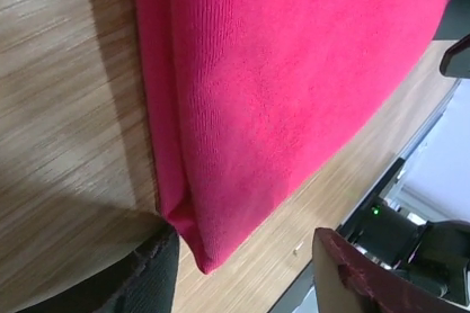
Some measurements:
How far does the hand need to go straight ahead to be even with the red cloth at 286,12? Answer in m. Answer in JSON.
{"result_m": 0.013}
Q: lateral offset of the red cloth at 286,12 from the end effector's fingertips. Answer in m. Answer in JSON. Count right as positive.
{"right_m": 0.010}
